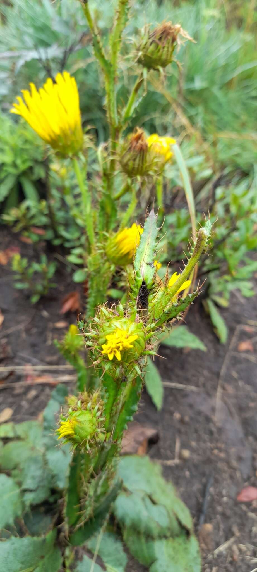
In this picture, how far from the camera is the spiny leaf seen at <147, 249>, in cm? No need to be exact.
~16 cm
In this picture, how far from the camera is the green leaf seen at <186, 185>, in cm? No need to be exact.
~29 cm
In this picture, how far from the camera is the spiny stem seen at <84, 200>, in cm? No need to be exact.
~25 cm
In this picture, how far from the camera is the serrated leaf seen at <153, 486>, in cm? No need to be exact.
~28 cm
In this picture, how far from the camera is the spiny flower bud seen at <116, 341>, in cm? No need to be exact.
~15 cm
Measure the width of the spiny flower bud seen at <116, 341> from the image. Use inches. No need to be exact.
~1 in
